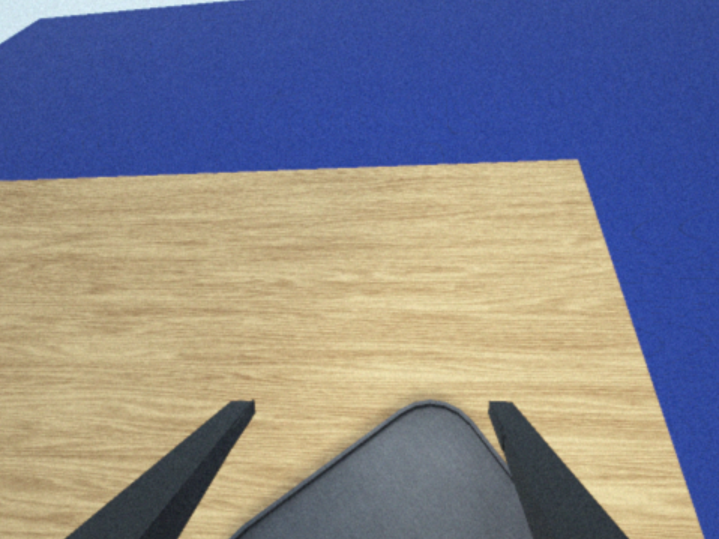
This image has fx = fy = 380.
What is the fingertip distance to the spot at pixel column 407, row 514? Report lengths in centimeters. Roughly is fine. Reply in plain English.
Roughly 29 centimeters.
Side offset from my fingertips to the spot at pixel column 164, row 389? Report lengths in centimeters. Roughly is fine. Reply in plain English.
That's 27 centimeters left.
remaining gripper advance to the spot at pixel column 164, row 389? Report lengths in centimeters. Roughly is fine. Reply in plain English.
That'd be 29 centimeters.
